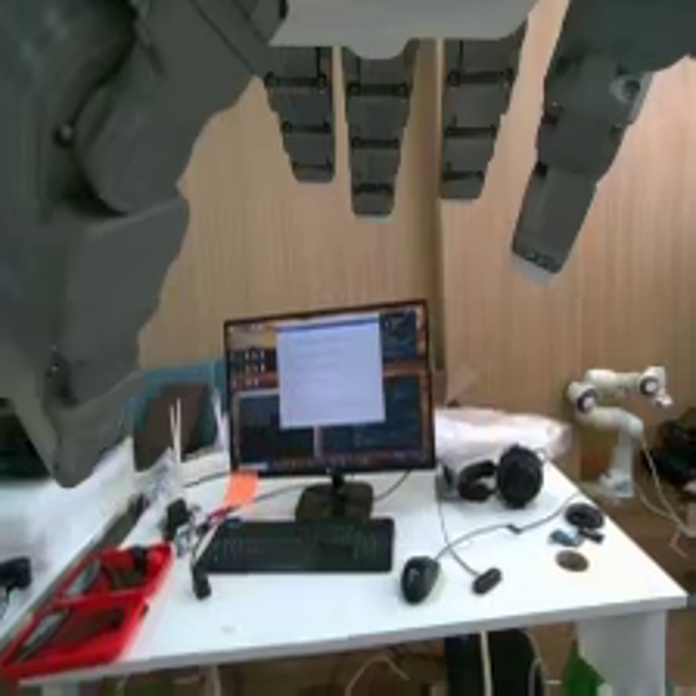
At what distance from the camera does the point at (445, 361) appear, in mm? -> about 2605 mm
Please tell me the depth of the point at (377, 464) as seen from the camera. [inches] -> about 42.5 in
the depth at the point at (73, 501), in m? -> about 1.089 m
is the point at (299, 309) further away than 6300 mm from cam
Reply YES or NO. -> NO
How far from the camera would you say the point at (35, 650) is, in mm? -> about 752 mm
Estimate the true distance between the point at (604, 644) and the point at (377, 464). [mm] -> about 537 mm
